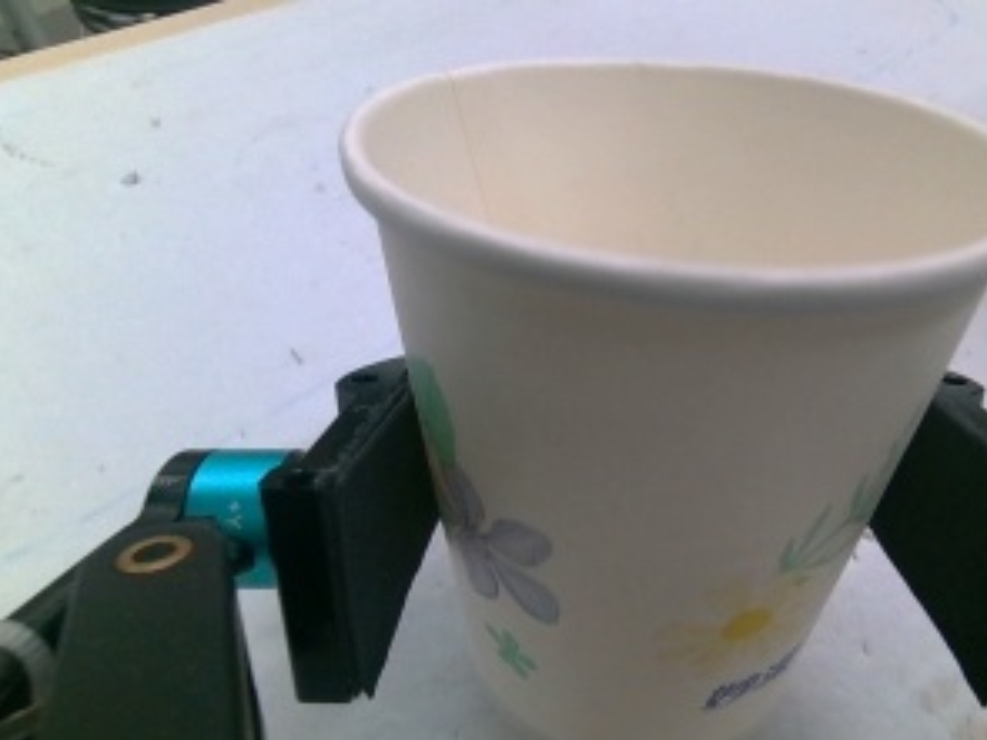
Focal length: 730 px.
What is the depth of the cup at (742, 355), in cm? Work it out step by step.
Real span ≈ 7.2 cm
Edge pixels: (667, 63), (812, 624)
Span in pixels = √((812 − 667)² + (624 − 63)²) = 579 px
Distance = focal length × real span ÷ span in pixels = 730 × 7.2 ÷ 579 = 9.1 cm
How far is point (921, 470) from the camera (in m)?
0.086
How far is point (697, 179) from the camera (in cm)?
9.7
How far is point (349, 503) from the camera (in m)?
0.071
